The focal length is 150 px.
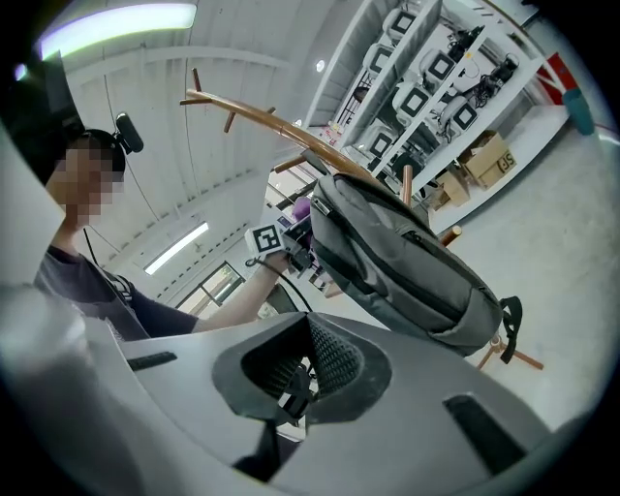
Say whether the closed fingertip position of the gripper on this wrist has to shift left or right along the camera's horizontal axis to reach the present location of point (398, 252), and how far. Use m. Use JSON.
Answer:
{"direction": "right", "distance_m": 0.108}

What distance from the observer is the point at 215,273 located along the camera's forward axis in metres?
3.436

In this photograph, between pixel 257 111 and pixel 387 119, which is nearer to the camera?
pixel 257 111

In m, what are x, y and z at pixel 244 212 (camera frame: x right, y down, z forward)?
(-1.621, -0.787, 3.525)

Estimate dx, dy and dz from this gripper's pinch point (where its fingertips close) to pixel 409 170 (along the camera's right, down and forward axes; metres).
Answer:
(0.210, -0.199, 0.138)

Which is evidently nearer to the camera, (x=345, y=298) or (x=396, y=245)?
(x=396, y=245)

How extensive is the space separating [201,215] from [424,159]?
130.83 inches

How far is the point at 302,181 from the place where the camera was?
623.1 centimetres

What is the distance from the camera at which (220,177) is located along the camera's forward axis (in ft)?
6.790

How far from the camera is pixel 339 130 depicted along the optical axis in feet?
3.752

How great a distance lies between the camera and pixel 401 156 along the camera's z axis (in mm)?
1165

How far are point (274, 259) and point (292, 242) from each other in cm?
5.5

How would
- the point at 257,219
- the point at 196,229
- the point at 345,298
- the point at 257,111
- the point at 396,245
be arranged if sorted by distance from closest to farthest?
the point at 396,245 → the point at 257,111 → the point at 196,229 → the point at 345,298 → the point at 257,219

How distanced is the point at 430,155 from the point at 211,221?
362.0 centimetres

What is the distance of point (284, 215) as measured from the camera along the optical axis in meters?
4.821

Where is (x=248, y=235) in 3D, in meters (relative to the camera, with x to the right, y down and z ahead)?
(-0.132, -0.017, 0.311)

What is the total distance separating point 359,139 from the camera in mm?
1497

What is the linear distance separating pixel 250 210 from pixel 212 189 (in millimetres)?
1508

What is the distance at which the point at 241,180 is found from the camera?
2.426 m

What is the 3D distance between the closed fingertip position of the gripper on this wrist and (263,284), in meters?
0.232

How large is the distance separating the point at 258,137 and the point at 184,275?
133.35 inches

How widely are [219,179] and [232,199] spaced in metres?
0.701

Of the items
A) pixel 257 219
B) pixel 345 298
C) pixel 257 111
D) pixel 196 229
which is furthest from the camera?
pixel 257 219

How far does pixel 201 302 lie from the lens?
9.894 feet

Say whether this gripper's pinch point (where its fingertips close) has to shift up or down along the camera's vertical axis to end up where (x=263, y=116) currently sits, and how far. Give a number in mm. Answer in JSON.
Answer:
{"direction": "up", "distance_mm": 344}

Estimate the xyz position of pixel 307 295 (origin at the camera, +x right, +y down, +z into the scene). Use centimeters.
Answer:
(-1.9, 134.0, 362.1)
